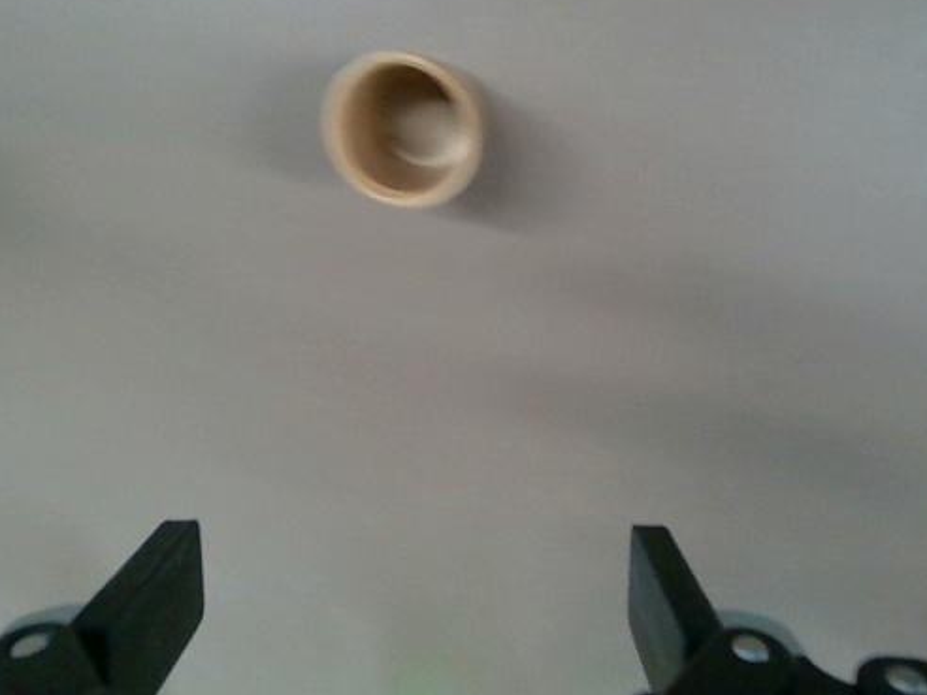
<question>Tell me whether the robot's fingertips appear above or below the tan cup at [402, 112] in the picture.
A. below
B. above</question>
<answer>A.</answer>
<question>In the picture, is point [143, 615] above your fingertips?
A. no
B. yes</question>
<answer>A.</answer>
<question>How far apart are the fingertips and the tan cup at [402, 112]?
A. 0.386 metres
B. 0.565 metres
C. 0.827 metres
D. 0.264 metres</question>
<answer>A.</answer>
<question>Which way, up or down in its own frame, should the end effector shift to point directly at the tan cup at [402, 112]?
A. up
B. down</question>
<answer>A.</answer>
